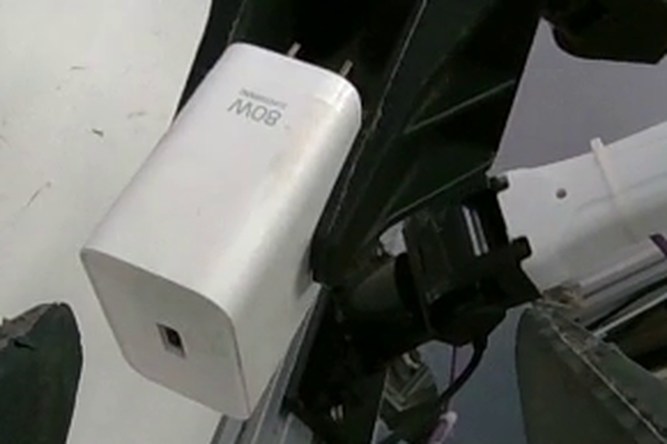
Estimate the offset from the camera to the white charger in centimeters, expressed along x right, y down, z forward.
[-2.2, 0.5, 15.4]

